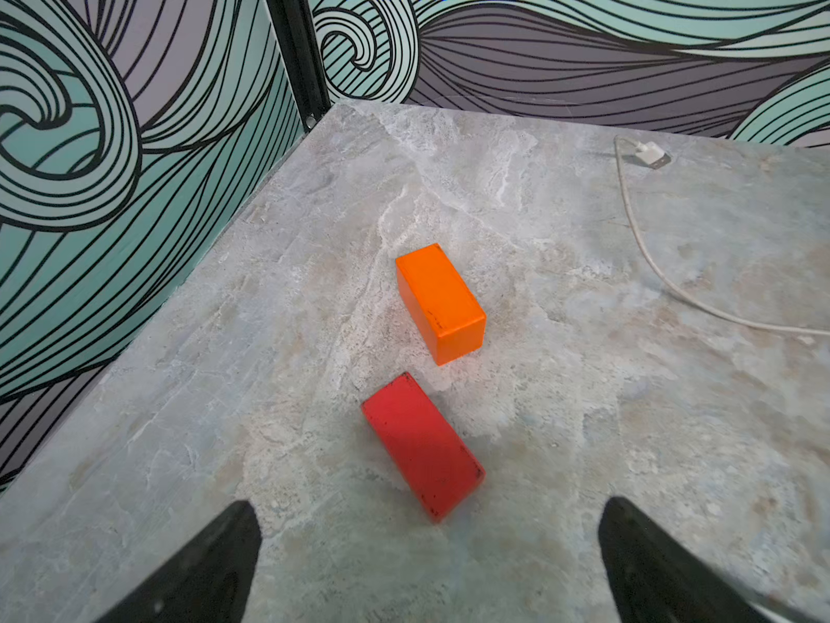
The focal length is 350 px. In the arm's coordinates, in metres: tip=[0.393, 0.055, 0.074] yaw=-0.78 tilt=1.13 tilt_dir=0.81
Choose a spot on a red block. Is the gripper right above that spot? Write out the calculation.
Red block: at (441, 470)
Spot straight below the gripper: (434, 549)
Offset right in the picture ≈ 0.004 m
Offset up in the picture ≈ 0.027 m
Picture right, in the arm's axes = (cos(yaw), sin(yaw)) = (cos(-0.78), sin(-0.78)) = (0.711, -0.703)
Picture up, in the arm's axes = (-sin(yaw), cos(yaw)) = (0.703, 0.711)
Move = offset right * picture right + offset up * picture up = 0.004 * (0.711, -0.703) + 0.027 * (0.703, 0.711) = (0.022, 0.016) m
Goal = tip + move = (0.393, 0.055) + (0.022, 0.016) = (0.415, 0.071) m
Length of the move = sqrt(0.022^2 + 0.016^2) = 0.027 m
Lined up (within 0.02 m)? 0.027 >= 0.02, so no
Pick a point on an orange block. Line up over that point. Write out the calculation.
Orange block: at (438, 299)
Spot straight below the gripper: (434, 549)
Offset right in the picture ≈ 0.005 m
Offset up in the picture ≈ 0.105 m
Picture right, in the arm's axes = (cos(yaw), sin(yaw)) = (cos(-0.78), sin(-0.78)) = (0.711, -0.703)
Picture up, in the arm's axes = (-sin(yaw), cos(yaw)) = (0.703, 0.711)
Move = offset right * picture right + offset up * picture up = 0.005 * (0.711, -0.703) + 0.105 * (0.703, 0.711) = (0.077, 0.071) m
Goal = tip + move = (0.393, 0.055) + (0.077, 0.071) = (0.470, 0.126) m
Length of the move = sqrt(0.077^2 + 0.071^2) = 0.105 m
Lined up already (within 0.02 m)? 0.105 >= 0.02, so no
